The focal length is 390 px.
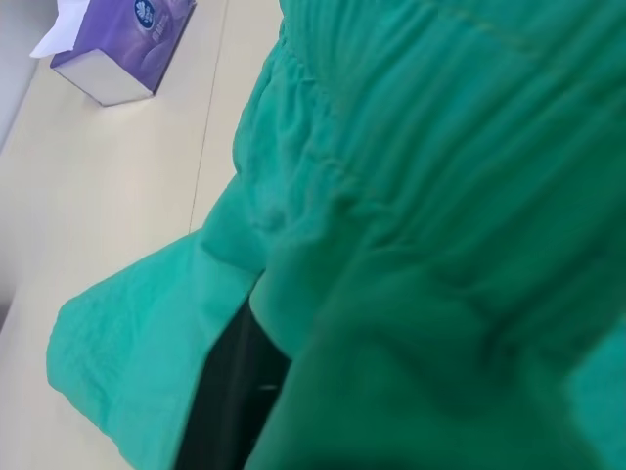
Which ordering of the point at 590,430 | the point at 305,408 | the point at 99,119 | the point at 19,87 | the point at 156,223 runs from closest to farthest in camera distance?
1. the point at 305,408
2. the point at 590,430
3. the point at 156,223
4. the point at 99,119
5. the point at 19,87

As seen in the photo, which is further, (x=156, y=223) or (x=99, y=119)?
(x=99, y=119)

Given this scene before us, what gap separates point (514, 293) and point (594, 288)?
0.02 metres

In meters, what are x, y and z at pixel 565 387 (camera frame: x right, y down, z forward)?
(0.054, 0.032, 0.080)

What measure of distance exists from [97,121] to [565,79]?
45.8 cm

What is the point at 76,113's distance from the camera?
463 millimetres

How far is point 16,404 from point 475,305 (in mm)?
346

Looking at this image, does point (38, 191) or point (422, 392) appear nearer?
point (422, 392)

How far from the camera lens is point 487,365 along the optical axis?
0.07 m

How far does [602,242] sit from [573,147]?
0.02 meters

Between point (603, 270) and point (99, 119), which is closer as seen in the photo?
point (603, 270)

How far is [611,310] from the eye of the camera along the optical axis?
78 mm

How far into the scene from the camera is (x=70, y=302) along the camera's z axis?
0.848 feet

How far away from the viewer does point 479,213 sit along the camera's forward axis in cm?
8.1

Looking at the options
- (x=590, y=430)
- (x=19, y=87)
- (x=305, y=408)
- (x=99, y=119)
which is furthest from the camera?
(x=19, y=87)

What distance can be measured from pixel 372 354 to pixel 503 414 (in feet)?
0.08

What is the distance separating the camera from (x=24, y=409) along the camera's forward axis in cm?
27.4

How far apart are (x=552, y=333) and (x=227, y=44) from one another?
345mm

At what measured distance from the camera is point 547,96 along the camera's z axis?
0.09 meters

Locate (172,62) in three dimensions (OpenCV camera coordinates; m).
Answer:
(-0.139, -0.176, 0.385)

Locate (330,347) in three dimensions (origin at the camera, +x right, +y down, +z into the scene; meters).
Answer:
(0.004, 0.021, 0.071)

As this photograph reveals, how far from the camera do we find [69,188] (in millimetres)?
393

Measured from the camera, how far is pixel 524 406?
6.2 cm
